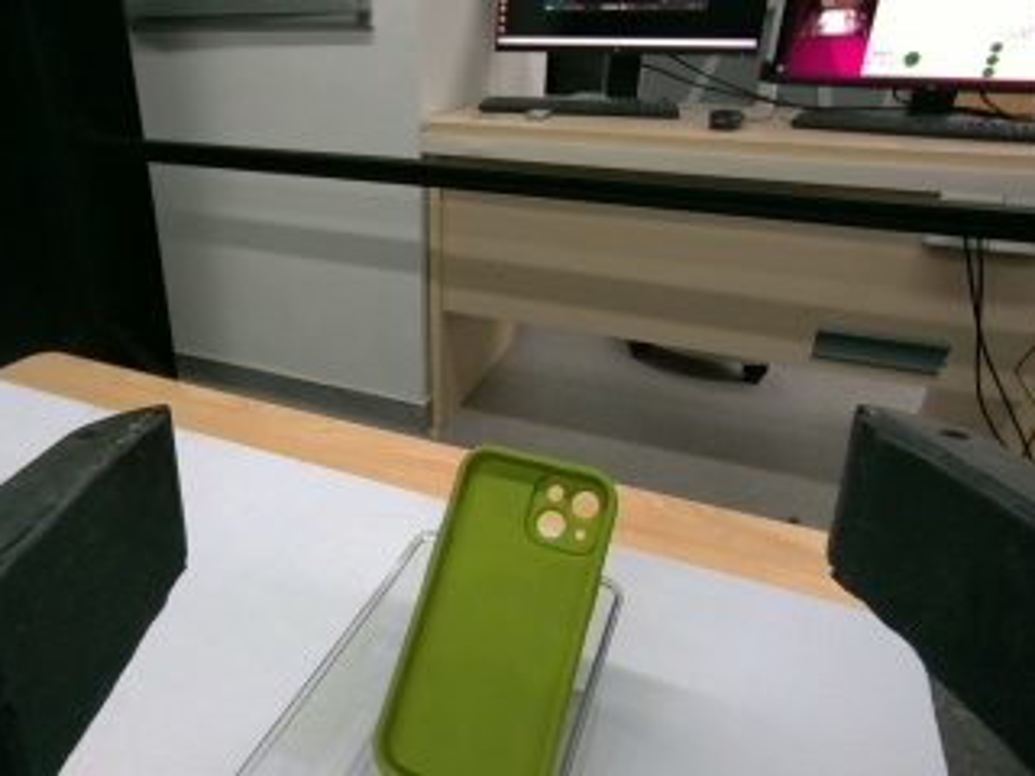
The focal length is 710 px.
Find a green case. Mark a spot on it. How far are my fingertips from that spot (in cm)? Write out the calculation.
Where the fingertips would meet: at (497, 427), depth ≈ 11.2 cm
Green case: at (473, 709), depth ≈ 29.9 cm
Forward = object depth - fingertip depth = 29.9 - 11.2 = 18.7 cm
Right of the fingertips ≈ 0.5 cm
Down from the fingertips ≈ 13.1 cm
Distance = √(forward² + right² + down²) = √(18.7² + 0.5² + 13.1²) = 22.8 cm
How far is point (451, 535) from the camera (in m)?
0.331
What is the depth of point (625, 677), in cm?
35.3
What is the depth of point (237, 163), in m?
1.298
